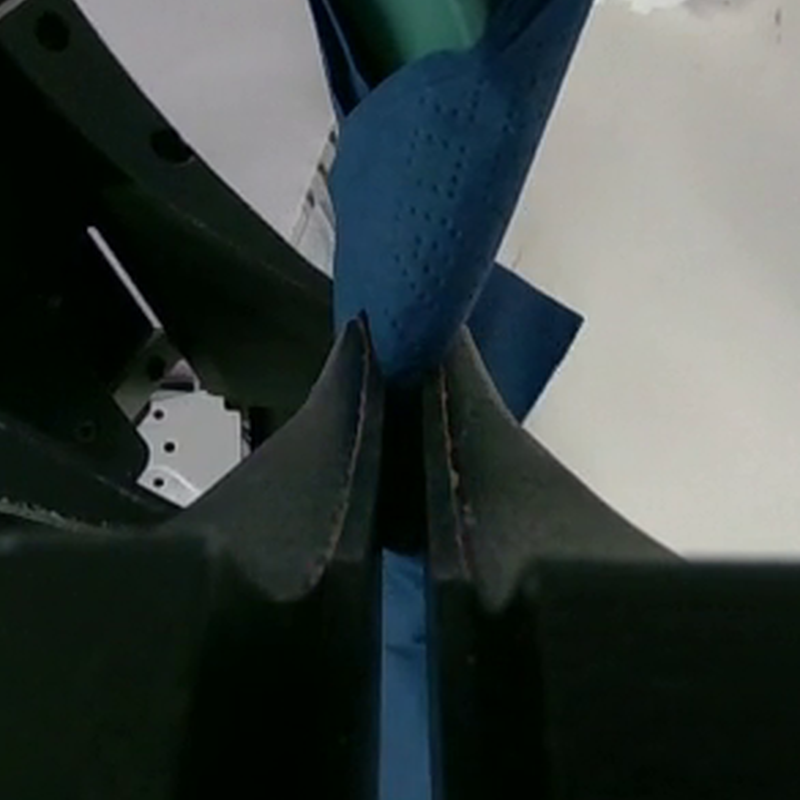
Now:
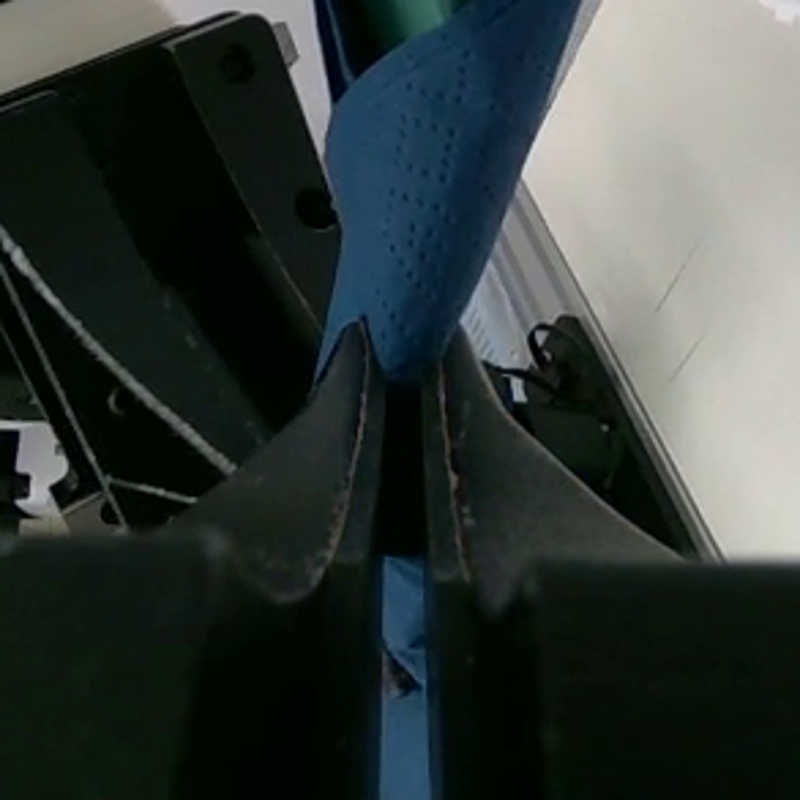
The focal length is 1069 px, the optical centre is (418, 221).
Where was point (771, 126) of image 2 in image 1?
[594, 105]
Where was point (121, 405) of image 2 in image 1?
moved
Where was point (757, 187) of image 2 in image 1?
[585, 164]
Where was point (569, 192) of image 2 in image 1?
hidden
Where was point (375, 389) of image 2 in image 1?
on the gripper
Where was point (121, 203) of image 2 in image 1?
moved
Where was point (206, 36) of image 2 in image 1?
moved
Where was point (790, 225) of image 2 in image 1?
[616, 199]
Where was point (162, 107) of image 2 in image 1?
moved
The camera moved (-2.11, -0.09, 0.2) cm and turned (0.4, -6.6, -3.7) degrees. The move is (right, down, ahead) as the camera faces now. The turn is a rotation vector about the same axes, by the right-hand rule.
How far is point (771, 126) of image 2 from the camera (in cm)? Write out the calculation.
Match in image 1: (594, 105)
Lens distortion: small
With the camera's turn undone = (594, 105) rotated by (-0.4, 6.6, 3.7) degrees = (730, 126)
Parallax in x = 730 − 771 = -41 px
Pixels from centre = 730 − 418 = 312 px
Depth = (focal length × move right − pixels from centre × move ahead) ÷ parallax = (1069 × (-2.11) − 312 × 0.2) ÷ (-41) = (-2255.59 − 62.4) ÷ (-41) = -2317.99 ÷ (-41) = 56.5 cm
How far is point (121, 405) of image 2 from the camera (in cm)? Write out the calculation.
Match in image 1: it moved, so can't triangulate
Estimated depth ≈ 20.9 cm
